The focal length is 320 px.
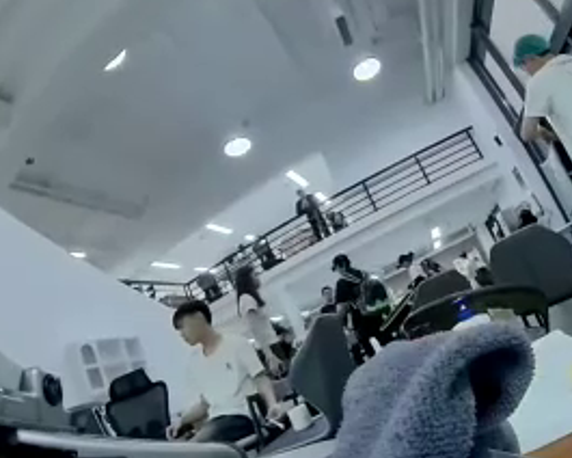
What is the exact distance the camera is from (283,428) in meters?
1.426

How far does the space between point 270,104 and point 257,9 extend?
75.01 inches

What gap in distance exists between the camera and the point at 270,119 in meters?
6.603

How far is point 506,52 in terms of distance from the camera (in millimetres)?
4192

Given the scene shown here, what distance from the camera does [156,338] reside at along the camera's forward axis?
4.874 meters

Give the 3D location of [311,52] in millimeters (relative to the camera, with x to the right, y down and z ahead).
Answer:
(298, -3001, 5480)

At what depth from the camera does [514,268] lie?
1343 millimetres

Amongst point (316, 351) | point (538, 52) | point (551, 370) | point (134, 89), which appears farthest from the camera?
point (134, 89)

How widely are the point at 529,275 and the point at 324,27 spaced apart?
17.046 ft

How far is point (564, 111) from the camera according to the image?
3.930 ft

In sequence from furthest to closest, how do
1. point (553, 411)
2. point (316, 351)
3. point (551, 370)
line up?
point (316, 351)
point (551, 370)
point (553, 411)

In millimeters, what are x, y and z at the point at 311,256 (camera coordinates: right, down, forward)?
(515, 548, 6803)

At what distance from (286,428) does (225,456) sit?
1.532 meters

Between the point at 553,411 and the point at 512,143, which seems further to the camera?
the point at 512,143

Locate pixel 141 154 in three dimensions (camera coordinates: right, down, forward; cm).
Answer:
(-266.4, -136.9, 622.4)

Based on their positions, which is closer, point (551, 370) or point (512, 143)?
point (551, 370)

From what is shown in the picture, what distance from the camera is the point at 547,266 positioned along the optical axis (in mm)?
1237

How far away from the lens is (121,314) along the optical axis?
467.5cm

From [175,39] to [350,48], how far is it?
2841 mm

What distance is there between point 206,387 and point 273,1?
4929 millimetres

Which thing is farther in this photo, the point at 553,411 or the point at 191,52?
the point at 191,52

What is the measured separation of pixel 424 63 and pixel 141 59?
5019 millimetres

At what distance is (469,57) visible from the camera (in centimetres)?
549.2
